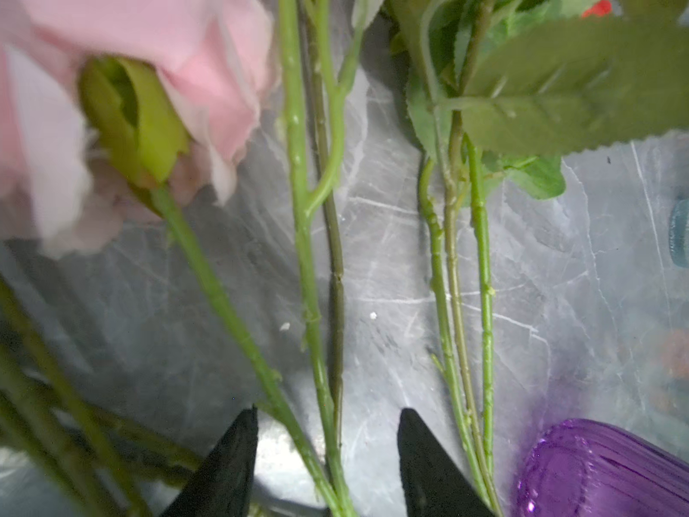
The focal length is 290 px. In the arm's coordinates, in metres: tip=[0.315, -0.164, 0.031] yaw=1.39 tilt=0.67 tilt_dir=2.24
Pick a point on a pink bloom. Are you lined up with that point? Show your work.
Pink bloom: at (67, 112)
Spot straight below the gripper: (305, 405)
Error right in the image ≈ -0.059 m
Error up in the image ≈ 0.071 m
Image right, in the arm's axes = (cos(yaw), sin(yaw)) = (cos(1.39), sin(1.39)) = (0.180, 0.984)
Image up, in the arm's axes = (-sin(yaw), cos(yaw)) = (-0.984, 0.180)
Move = error right × image right + error up × image up = -0.059 × (0.180, 0.984) + 0.071 × (-0.984, 0.180) = (-0.080, -0.045) m
Goal = tip + move = (0.315, -0.164) + (-0.080, -0.045) = (0.235, -0.209) m
Distance to move = √((-0.080)² + (-0.045)²) = 0.092 m
Lined up (within 0.02 m)? 0.092 ≥ 0.02, so no
